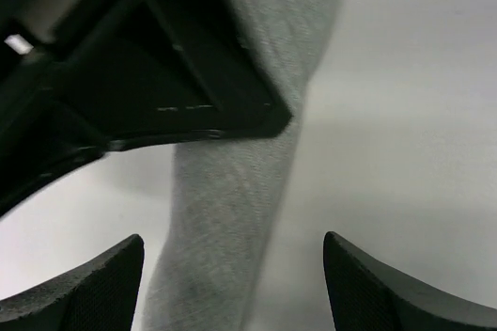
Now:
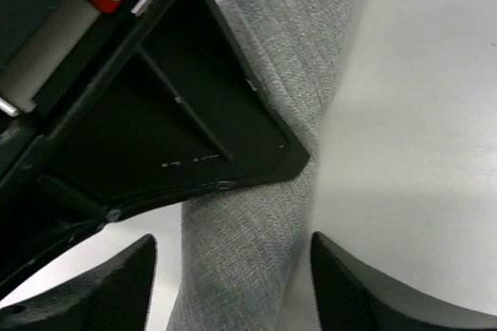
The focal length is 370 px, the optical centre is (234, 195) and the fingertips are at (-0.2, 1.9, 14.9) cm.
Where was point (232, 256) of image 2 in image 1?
[218, 201]
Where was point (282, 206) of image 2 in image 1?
[265, 159]
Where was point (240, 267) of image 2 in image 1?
[224, 212]
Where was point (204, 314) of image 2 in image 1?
[190, 253]
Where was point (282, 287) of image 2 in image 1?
[262, 232]
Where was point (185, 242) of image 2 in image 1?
[175, 187]
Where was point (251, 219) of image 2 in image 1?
[237, 169]
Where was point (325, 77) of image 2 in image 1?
[310, 43]
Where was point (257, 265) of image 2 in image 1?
[240, 211]
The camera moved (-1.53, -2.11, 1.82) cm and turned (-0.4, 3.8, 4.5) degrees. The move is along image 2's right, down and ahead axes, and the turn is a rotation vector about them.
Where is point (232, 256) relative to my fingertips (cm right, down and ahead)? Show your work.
Match in image 1: (218, 201)
Lens distortion: small
Without the rotation = (218, 201) rotated by (0.4, -3.8, -4.5) degrees = (194, 201)
Shift in y = 201 − 256 = -55 px
Pixels from centre = 201 − 195 = 6 px
Depth = (focal length × move down − pixels from centre × move ahead) / shift = (370 × (-2.11) − 6 × 1.82) / (-55) = (-780.7 − 10.92) / (-55) = -791.62 / (-55) = 14.4 cm
Right of the camera = (x − centre x) × depth / focal length = (232 − 234) × 14.4 / 370 = -0.1 cm
Down from the camera = (y − centre y) × depth / focal length = (256 − 195) × 14.4 / 370 = 2.4 cm
Offset = (right, down, depth) − fingertips = (-0.1, 2.4, 14.4) − (-0.2, 1.9, 14.9) = (0.1, 0.5, -0.5) cm
If I closed now, would that point be between the fingertips? yes
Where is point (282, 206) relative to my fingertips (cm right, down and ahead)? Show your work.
Match in image 1: (265, 159)
Lens distortion: small
Without the rotation = (265, 159) rotated by (0.4, -3.8, -4.5) degrees = (237, 155)
Shift in y = 155 − 206 = -51 px
Pixels from centre = 155 − 195 = -40 px
Depth = (focal length × move down − pixels from centre × move ahead) / shift = (370 × (-2.11) − (-40) × 1.82) / (-51) = (-780.7 − (-72.8)) / (-51) = -707.9 / (-51) = 13.9 cm
Right of the camera = (x − centre x) × depth / focal length = (282 − 234) × 13.9 / 370 = 1.8 cm
Down from the camera = (y − centre y) × depth / focal length = (206 − 195) × 13.9 / 370 = 0.4 cm
Offset = (right, down, depth) − fingertips = (1.8, 0.4, 13.9) − (-0.2, 1.9, 14.9) = (2.0, -1.5, -1.0) cm
If I closed now, would that point be between the fingertips? maybe
